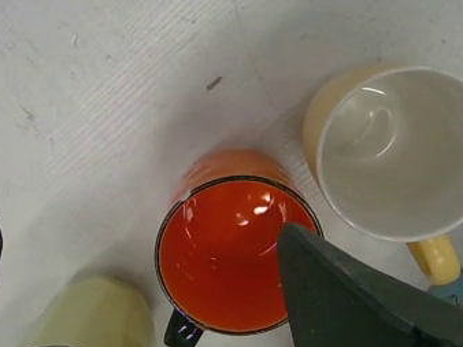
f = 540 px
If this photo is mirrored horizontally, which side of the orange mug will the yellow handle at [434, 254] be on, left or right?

left

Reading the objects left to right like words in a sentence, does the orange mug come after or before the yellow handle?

before

